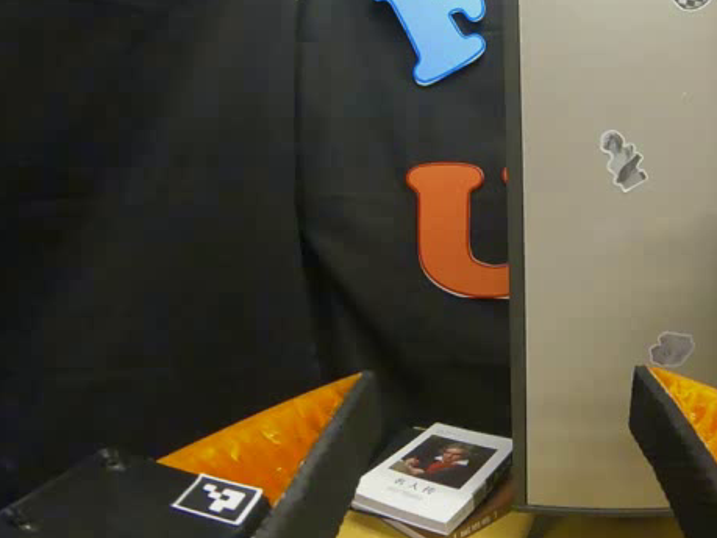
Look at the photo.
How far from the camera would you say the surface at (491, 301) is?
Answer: 973 mm
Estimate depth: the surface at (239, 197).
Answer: 910 mm
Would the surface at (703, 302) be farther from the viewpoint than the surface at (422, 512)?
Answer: nope
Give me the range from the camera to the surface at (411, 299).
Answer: 1043 mm
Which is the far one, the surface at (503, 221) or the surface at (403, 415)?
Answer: the surface at (403, 415)
